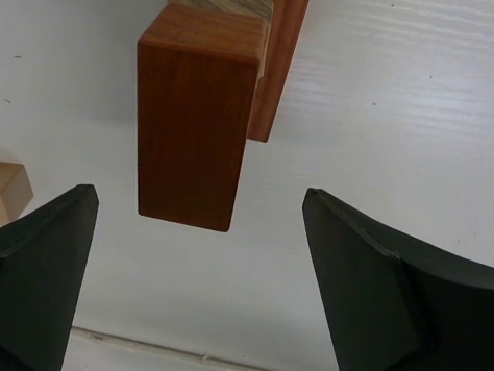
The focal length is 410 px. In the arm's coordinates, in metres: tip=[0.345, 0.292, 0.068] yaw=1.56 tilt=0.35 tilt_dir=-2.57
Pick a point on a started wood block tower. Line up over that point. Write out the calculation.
Started wood block tower: pixel (214, 56)
Going straight down, the gripper lands at: (229, 93)
Offset right in the picture ≈ 0.009 m (measured parallel to the ground, though from here the point appears left of the landing spot)
Offset up in the picture ≈ 0.062 m
Picture right, in the arm's axes = (cos(yaw), sin(yaw)) = (cos(1.56), sin(1.56)) = (0.011, 1.000)
Picture up, in the arm's axes = (-sin(yaw), cos(yaw)) = (-1.000, 0.011)
Move = offset right * picture right + offset up * picture up = 0.009 * (0.011, 1.000) + 0.062 * (-1.000, 0.011) = (-0.062, 0.010) m
New position = tip + move = (0.345, 0.292) + (-0.062, 0.010) = (0.283, 0.302) m
Distance to move = sqrt((-0.062)^2 + 0.010^2) = 0.063 m
Lined up before the move (within 0.02 m)? 0.063 >= 0.02, so no
